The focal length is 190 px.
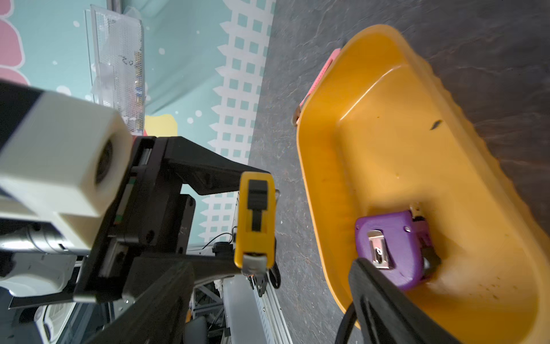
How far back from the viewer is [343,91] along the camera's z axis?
25.7 cm

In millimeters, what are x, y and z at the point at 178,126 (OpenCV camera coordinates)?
(-323, -130, 671)

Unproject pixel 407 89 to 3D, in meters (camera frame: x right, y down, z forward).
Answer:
(0.148, -0.077, 0.208)

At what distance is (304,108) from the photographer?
27.8 cm

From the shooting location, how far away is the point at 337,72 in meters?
0.23

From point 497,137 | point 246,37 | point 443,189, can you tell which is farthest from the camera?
point 246,37

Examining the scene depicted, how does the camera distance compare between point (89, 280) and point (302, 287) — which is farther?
point (302, 287)

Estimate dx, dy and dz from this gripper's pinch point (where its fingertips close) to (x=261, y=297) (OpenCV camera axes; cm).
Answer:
(-2.7, 29.7, 45.2)

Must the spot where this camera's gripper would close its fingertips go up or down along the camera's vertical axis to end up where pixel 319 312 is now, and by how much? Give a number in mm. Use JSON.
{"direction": "down", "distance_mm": 175}

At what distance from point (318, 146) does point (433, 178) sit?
0.14 metres

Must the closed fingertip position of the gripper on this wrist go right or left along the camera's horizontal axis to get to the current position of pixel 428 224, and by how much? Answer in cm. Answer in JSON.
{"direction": "right", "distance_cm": 15.0}

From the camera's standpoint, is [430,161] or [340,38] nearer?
[430,161]

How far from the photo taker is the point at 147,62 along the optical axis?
575 mm

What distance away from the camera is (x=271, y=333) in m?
0.47

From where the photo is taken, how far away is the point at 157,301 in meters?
0.08

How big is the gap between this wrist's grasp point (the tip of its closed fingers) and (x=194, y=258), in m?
0.07

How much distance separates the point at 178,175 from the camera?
161 mm

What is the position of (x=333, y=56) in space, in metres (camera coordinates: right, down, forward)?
(0.103, -0.168, 0.314)

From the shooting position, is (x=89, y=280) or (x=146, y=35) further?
(x=146, y=35)

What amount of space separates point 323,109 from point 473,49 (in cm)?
15.1

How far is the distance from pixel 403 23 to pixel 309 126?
0.493 ft

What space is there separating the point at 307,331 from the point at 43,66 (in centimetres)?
86.4

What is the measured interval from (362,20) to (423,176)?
0.22m

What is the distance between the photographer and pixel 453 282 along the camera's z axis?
0.16m

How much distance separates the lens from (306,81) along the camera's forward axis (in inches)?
15.59

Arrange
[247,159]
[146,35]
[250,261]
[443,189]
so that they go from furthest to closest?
[247,159] > [146,35] > [443,189] > [250,261]

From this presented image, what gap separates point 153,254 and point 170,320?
0.148ft
